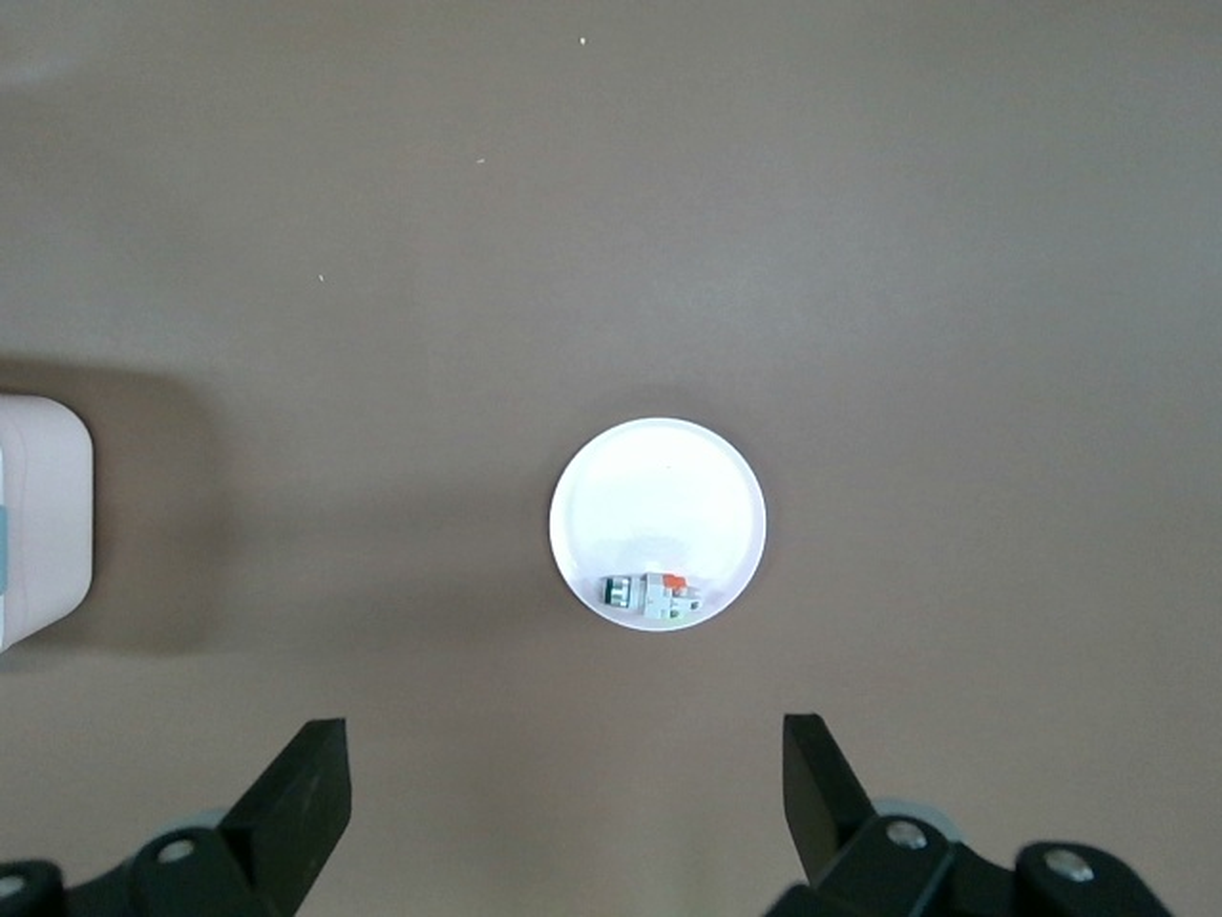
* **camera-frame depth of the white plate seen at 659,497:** 643mm
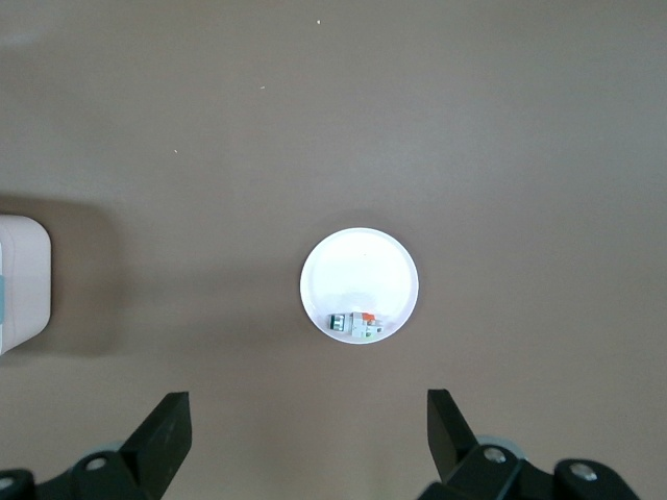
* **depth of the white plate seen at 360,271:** 643mm
